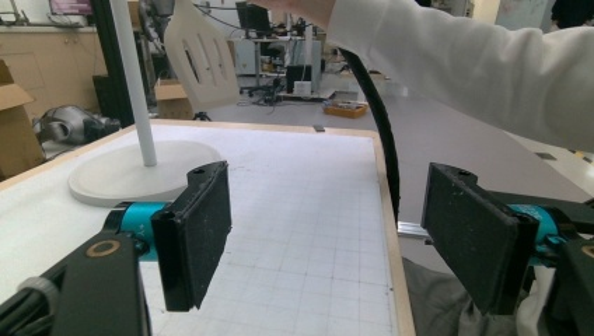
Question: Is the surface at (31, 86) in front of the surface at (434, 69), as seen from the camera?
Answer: nope

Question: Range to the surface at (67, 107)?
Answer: 85.8 inches

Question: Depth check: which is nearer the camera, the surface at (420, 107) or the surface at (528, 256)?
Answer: the surface at (528, 256)

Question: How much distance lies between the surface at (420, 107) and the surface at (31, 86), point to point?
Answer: 153.5 inches

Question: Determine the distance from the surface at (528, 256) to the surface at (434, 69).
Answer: 13.9 inches

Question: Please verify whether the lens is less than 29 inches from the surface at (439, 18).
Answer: yep

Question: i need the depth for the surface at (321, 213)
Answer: 14.3 inches

